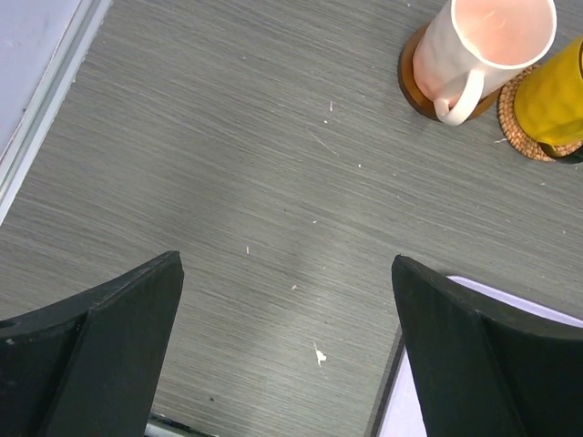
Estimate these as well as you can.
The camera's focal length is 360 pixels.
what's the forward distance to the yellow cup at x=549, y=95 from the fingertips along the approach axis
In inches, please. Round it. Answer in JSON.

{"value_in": 8}

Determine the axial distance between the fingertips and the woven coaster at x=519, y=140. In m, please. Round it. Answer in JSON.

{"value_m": 0.22}

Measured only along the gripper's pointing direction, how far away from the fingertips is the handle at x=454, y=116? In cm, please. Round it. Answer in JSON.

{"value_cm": 17}

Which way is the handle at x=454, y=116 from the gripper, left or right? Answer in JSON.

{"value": "right"}

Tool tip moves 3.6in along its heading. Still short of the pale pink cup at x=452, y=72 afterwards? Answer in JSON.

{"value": true}

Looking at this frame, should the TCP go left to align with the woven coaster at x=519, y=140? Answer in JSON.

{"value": false}

